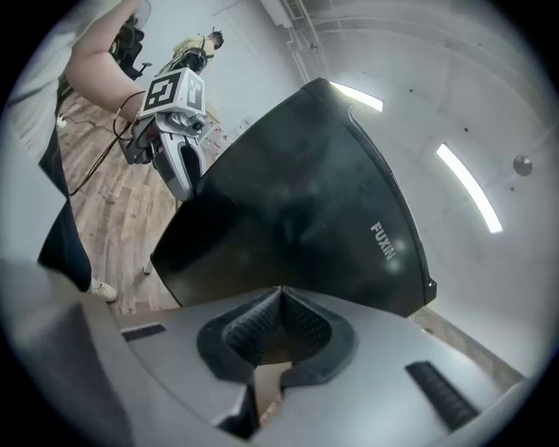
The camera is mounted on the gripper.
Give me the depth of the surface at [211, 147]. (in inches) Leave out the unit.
110.1
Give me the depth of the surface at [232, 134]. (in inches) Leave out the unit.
119.8
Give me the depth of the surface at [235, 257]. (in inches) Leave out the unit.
7.2
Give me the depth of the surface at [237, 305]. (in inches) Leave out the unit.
3.0
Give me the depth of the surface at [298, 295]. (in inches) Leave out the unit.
3.8
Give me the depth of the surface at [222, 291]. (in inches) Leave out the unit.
7.8
